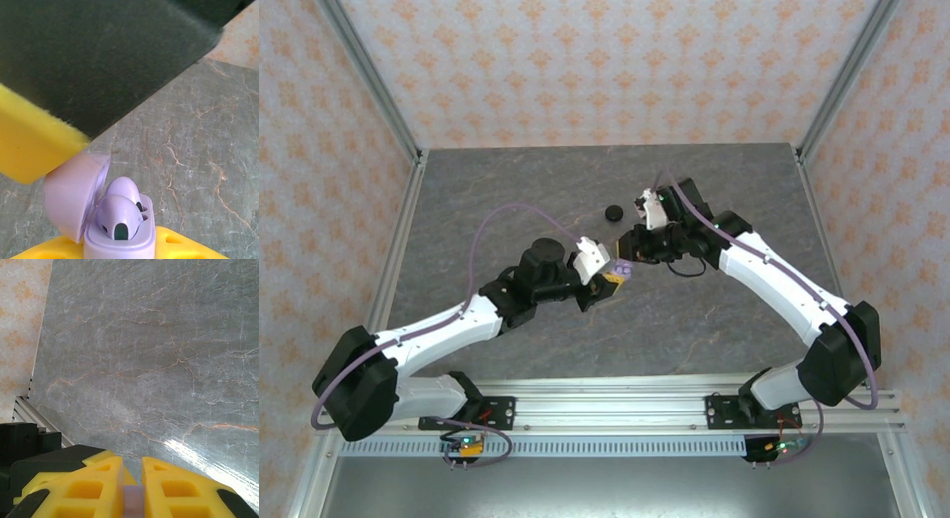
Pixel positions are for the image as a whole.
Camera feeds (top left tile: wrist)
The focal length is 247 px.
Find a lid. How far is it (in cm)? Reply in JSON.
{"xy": [69, 201], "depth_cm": 6.5}
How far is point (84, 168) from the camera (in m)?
0.071
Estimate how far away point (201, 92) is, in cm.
47.5
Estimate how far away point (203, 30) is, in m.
0.044
